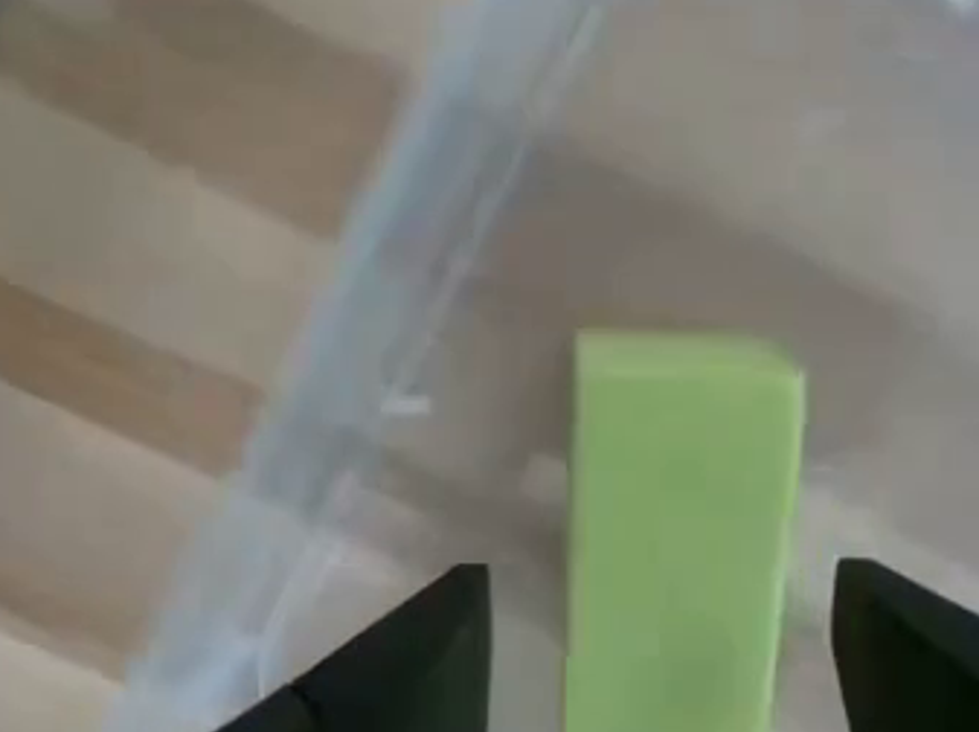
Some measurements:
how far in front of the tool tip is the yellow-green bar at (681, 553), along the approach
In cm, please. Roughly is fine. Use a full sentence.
The fingertips would draw level with the yellow-green bar at (681, 553) after a forward move of 2 cm.
